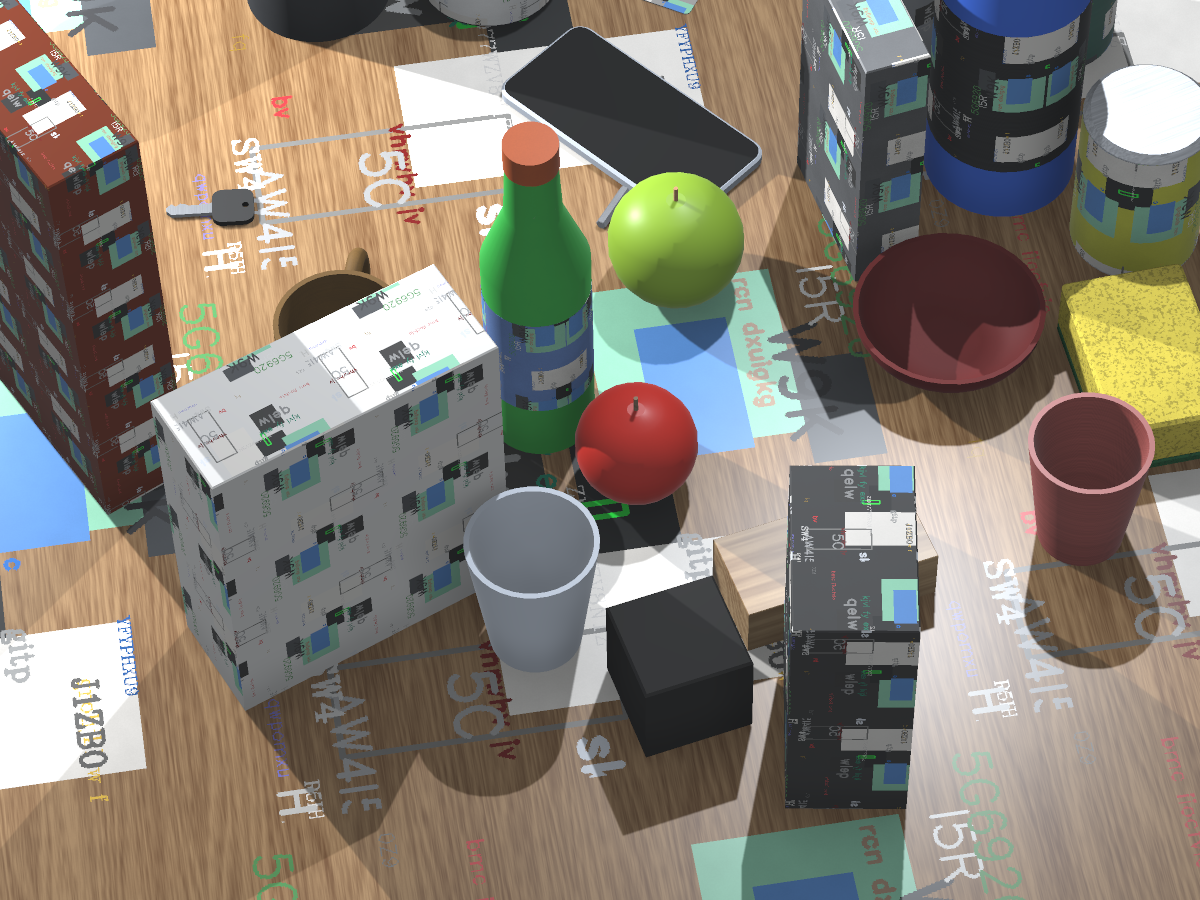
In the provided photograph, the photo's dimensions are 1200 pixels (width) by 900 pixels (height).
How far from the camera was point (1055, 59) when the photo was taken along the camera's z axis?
237.3 centimetres

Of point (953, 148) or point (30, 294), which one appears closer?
point (30, 294)

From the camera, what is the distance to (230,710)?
2280 mm

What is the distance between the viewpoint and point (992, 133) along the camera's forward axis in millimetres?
2417

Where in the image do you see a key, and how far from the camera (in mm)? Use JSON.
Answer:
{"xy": [221, 208], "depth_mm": 2482}

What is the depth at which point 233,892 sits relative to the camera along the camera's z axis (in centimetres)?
221.4

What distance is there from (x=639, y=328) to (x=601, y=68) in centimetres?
19.1

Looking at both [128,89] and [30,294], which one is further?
[128,89]

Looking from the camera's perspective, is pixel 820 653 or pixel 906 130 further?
pixel 906 130

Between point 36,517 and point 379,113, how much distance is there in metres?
0.344

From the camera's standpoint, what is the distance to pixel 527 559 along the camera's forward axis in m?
2.295

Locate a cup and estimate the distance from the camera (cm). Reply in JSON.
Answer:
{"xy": [1087, 474], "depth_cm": 233.8}

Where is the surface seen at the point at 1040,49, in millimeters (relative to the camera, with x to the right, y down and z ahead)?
(244, -222, 2360)

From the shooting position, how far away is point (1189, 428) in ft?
7.685

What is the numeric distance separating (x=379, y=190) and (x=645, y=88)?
17.1cm

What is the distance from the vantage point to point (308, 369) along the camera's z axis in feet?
7.083

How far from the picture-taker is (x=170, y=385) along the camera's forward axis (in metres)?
2.309

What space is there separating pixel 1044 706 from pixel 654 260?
1.110 ft

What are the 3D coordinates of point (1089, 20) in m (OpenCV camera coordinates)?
(0.274, -0.240, 2.383)
